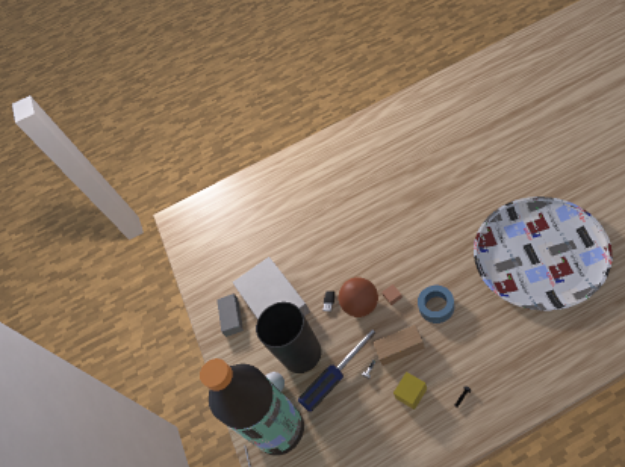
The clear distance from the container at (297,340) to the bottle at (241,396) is 4.1 centimeters.
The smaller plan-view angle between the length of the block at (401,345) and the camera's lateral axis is 17°.
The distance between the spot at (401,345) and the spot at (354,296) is 9.1 centimeters.
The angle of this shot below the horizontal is 53°.
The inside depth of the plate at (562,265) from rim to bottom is 1.3 centimeters.
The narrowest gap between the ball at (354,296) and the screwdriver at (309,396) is 2.2 centimeters.
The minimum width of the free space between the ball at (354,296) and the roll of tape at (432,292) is 5.5 centimeters.
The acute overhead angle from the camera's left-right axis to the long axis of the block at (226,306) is 78°.
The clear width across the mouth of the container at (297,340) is 6.1 centimeters.
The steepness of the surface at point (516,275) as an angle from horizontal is 0°.
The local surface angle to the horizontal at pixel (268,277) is 0°.
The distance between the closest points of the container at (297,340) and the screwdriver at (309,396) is 2.0 centimeters.
